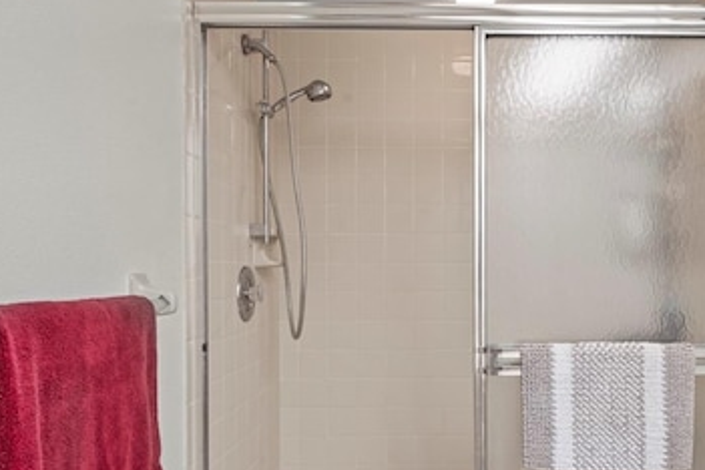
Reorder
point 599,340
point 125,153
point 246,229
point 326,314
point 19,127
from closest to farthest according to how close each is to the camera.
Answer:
point 19,127
point 125,153
point 599,340
point 246,229
point 326,314

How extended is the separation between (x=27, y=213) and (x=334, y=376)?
74.1 inches

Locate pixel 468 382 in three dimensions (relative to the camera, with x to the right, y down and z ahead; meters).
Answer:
(0.42, 0.53, 2.95)

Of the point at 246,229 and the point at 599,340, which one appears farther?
the point at 246,229

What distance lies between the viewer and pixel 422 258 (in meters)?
2.96

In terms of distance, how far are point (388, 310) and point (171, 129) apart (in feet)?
4.21

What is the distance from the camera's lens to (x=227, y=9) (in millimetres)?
2036

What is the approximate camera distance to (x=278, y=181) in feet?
9.69

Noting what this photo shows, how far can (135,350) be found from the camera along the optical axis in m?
1.34

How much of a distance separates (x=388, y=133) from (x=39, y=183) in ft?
5.99

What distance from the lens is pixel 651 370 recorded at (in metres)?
1.85

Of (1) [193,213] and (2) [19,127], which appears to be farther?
(1) [193,213]

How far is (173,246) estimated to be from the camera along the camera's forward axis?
75.1 inches

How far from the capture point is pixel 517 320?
1.94m

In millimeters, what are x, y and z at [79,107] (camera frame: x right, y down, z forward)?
(-431, -202, 1398)

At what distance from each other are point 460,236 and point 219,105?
1.07 metres

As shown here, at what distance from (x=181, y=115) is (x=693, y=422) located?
1407mm

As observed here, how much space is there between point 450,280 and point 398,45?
2.81 ft

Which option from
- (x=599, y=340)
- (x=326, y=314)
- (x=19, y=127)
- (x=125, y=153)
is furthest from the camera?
(x=326, y=314)

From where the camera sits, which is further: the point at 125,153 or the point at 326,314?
the point at 326,314

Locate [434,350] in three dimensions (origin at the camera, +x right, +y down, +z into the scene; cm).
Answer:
(30, 42, 295)

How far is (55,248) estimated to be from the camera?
4.29ft

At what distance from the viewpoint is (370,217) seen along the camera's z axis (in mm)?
2969
